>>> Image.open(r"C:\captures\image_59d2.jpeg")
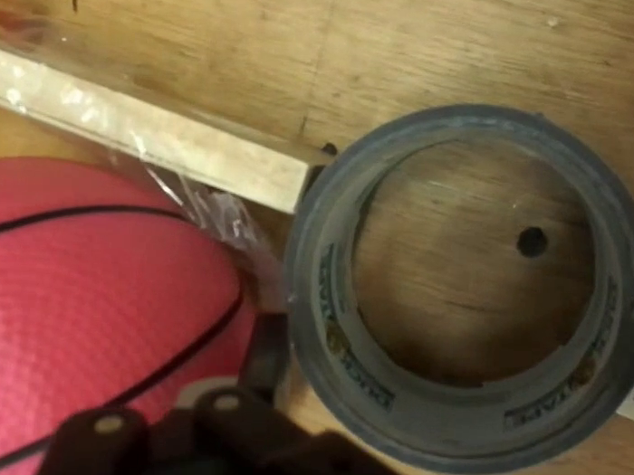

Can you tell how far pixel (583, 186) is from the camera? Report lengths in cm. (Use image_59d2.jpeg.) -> 15.1 cm
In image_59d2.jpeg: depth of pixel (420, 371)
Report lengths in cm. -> 21.4 cm
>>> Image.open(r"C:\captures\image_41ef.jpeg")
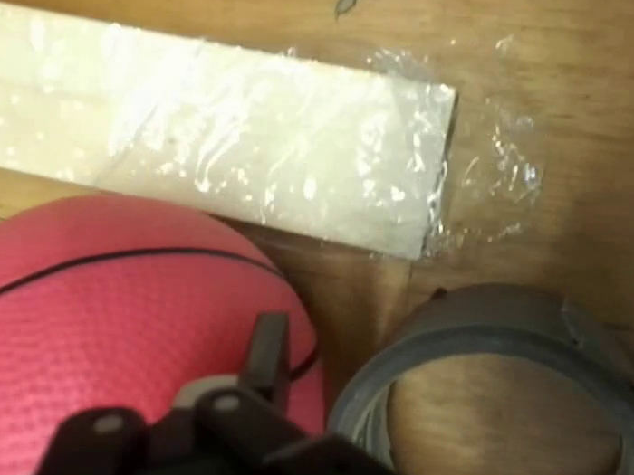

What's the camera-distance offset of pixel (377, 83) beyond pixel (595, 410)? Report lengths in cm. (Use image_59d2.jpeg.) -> 5.0 cm
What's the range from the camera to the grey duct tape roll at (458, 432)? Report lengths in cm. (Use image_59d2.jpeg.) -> 17.5 cm
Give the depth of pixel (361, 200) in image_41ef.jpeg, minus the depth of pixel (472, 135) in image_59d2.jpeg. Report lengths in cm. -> 4.2 cm
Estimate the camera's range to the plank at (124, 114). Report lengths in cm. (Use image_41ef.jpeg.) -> 21.2 cm
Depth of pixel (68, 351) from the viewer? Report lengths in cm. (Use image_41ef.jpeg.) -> 14.6 cm
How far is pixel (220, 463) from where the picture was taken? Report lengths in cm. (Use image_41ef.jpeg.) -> 10.9 cm
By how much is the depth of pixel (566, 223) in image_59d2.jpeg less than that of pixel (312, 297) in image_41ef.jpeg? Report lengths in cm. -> 3.2 cm
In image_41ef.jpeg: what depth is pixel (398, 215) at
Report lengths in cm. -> 19.7 cm
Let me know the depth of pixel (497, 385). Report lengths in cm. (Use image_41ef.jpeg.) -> 21.1 cm
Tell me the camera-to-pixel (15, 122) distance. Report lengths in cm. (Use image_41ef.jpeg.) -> 22.2 cm
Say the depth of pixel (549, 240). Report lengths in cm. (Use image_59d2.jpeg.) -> 19.8 cm
